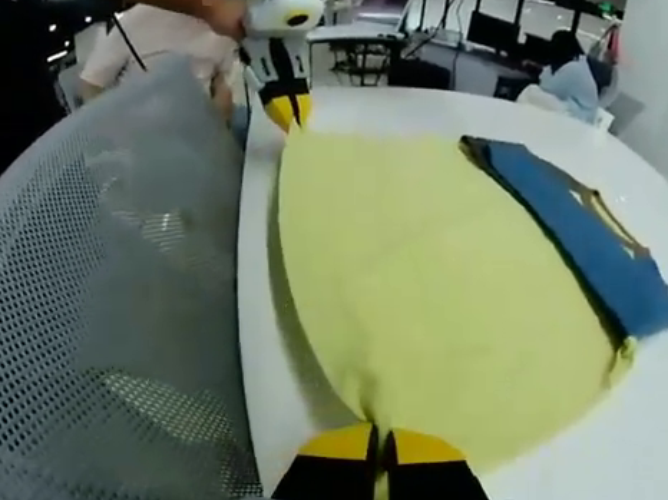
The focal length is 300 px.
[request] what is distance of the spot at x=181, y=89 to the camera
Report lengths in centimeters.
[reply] 26.8
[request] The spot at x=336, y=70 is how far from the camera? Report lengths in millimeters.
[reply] 3938
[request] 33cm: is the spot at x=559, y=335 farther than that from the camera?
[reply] No.
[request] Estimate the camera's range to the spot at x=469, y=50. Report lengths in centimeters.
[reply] 194.3
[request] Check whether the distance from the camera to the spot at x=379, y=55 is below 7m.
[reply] Yes.
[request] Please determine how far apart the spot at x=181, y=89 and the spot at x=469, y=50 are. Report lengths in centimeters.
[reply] 257.0
